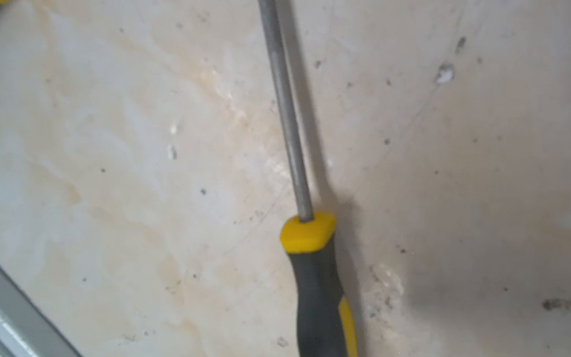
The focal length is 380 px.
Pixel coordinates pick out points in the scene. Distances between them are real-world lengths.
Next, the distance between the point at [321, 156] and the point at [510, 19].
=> ~53mm
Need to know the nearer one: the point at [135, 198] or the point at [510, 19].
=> The point at [510, 19]
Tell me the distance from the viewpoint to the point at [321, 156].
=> ~100mm
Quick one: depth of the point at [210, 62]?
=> ~102mm
